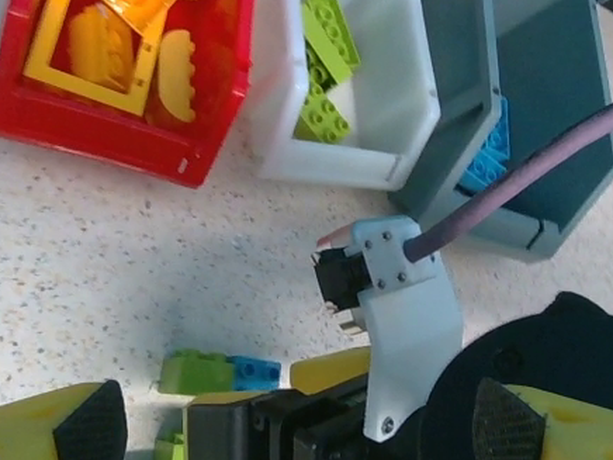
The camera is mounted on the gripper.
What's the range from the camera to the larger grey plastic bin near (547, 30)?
The distance between the lens and the larger grey plastic bin near (547, 30) is 19.8in.

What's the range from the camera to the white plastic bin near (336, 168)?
The distance between the lens and the white plastic bin near (336, 168) is 14.7in.

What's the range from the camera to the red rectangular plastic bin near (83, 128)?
The distance between the lens and the red rectangular plastic bin near (83, 128) is 11.2in.

